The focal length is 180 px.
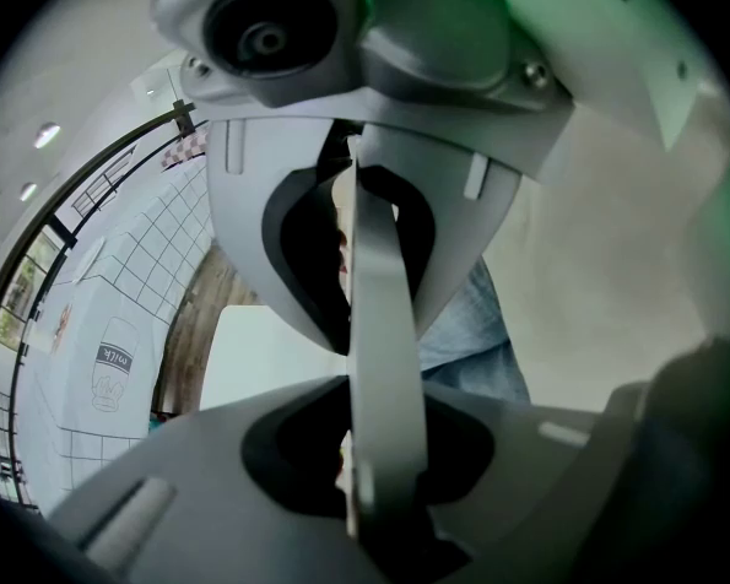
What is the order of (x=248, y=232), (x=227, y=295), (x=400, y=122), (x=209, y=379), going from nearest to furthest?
(x=400, y=122), (x=248, y=232), (x=209, y=379), (x=227, y=295)

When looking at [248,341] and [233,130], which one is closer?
[233,130]

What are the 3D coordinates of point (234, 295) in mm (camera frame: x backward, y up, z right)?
(-988, -25, -791)

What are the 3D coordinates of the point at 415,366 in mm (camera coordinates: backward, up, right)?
(-48, -20, 14)

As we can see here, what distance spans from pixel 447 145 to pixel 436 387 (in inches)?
3.63

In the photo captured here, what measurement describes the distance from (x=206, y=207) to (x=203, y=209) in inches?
0.74

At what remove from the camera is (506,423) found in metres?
0.037

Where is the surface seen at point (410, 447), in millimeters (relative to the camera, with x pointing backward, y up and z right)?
(-36, -37, 11)

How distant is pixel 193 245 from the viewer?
0.423m

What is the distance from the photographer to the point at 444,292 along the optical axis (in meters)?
0.084

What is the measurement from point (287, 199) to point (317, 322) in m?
0.064

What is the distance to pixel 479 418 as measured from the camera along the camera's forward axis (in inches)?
1.71

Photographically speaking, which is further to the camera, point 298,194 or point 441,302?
point 441,302

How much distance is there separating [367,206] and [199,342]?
124.3cm

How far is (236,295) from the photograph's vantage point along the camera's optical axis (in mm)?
988

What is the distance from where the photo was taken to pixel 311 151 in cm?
4.7

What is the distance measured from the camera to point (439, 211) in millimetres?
60

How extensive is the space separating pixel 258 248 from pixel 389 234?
0.187 feet

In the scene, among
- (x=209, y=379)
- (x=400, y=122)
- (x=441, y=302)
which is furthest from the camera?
(x=209, y=379)

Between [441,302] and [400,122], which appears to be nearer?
[400,122]

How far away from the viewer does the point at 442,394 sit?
0.217ft

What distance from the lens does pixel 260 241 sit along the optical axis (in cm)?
6.8

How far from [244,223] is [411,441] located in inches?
3.56
